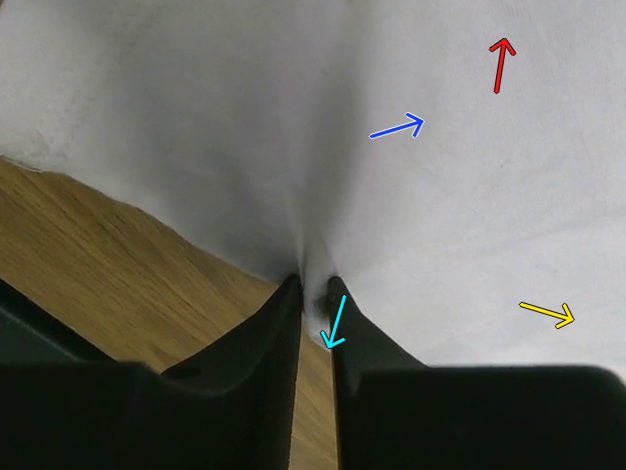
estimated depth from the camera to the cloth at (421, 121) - 4.4 inches
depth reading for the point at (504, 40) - 3.9 inches
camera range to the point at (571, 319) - 7.0 inches
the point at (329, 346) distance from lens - 7.1 inches
